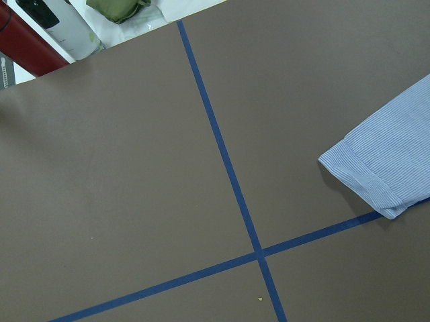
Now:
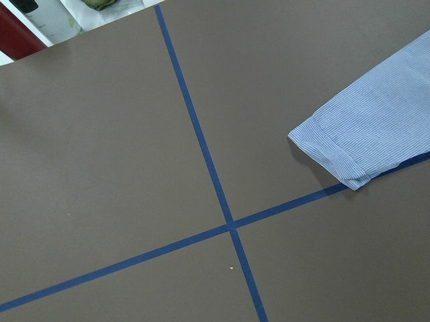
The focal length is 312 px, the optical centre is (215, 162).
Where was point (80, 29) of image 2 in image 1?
[99, 42]
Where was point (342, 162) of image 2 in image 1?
[378, 189]
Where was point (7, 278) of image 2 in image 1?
[31, 301]
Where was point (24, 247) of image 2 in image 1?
[47, 271]
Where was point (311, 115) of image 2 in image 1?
[342, 138]
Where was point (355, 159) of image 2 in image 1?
[390, 187]
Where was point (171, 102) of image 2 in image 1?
[196, 122]
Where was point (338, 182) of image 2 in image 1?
[372, 210]
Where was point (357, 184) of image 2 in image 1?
[393, 213]
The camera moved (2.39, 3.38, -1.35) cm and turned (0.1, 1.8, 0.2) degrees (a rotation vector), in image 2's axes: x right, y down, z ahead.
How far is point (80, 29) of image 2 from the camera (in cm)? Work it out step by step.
In image 1: (99, 42)
Lens distortion: small
Without the rotation = (99, 42) rotated by (-0.1, -1.8, -0.2) degrees = (87, 42)
Shift in y = 42 - 29 = 13 px
Pixels from centre = 42 - 162 = -120 px
Depth = (focal length · move down - pixels from centre · move ahead) / shift = (312 · 3.38 - (-120) · (-1.35)) / 13 = (1054.56 - 162) / 13 = 892.56 / 13 = 68.7 cm
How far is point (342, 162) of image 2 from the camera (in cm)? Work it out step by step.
In image 1: (378, 189)
Lens distortion: small
Without the rotation = (378, 189) rotated by (-0.1, -1.8, -0.2) degrees = (366, 189)
Shift in y = 189 - 162 = 27 px
Pixels from centre = 189 - 162 = 27 px
Depth = (focal length · move down - pixels from centre · move ahead) / shift = (312 · 3.38 - 27 · (-1.35)) / 27 = (1054.56 - (-36.45)) / 27 = 1091.01 / 27 = 40.4 cm
